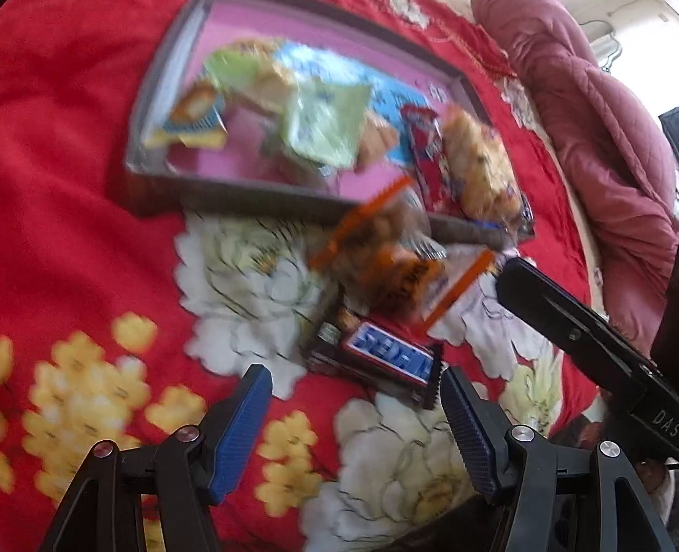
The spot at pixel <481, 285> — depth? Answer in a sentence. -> The spot at pixel <481, 285> sits 23.3 centimeters from the camera.
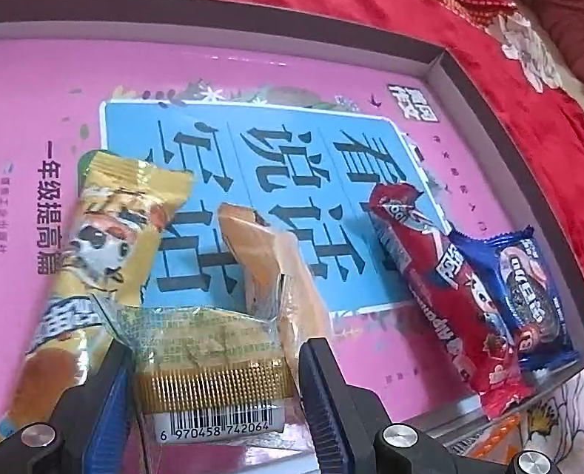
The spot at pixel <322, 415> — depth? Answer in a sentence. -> The spot at pixel <322, 415> sits 9.3 centimeters from the camera.
